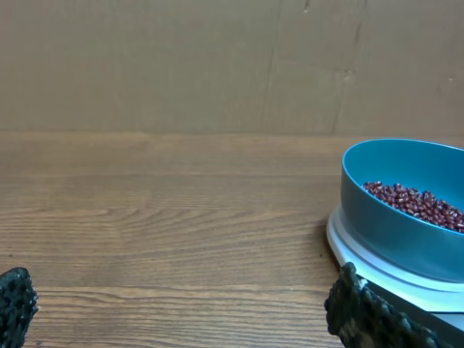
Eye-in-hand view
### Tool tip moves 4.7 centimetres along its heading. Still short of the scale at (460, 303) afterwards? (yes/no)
yes

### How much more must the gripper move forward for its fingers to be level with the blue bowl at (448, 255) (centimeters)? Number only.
11.0

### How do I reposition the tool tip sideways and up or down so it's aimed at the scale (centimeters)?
right: 22.6, then down: 13.6

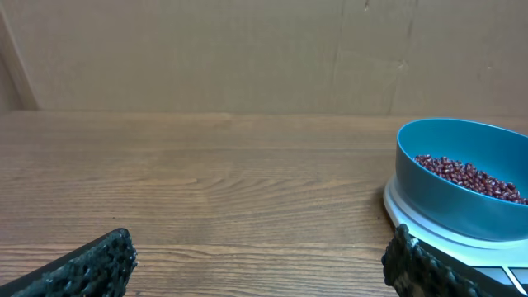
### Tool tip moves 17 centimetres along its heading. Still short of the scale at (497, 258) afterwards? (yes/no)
no

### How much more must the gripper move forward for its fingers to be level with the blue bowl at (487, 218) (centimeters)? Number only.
11.0

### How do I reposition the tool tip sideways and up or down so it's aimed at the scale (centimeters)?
right: 22.6, then down: 13.6

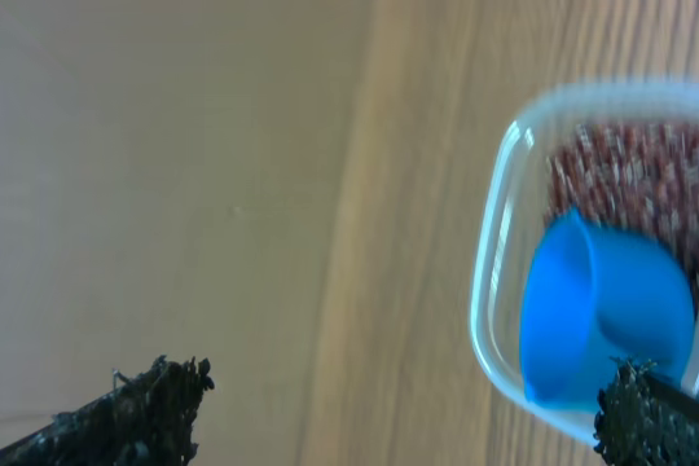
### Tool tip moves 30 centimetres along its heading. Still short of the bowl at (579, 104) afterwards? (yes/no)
no

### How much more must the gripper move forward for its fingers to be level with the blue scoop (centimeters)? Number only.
6.5

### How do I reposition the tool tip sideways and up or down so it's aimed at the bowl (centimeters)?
right: 8.2, then up: 4.3

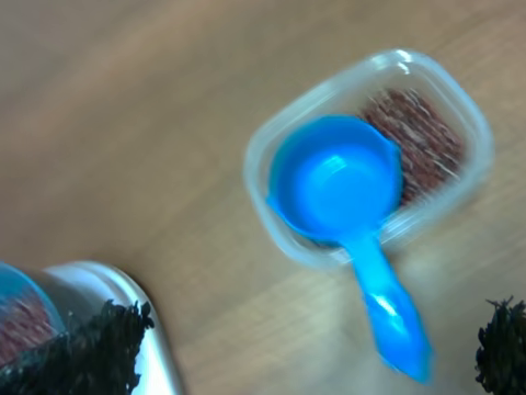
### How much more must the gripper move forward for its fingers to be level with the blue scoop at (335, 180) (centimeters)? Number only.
18.7

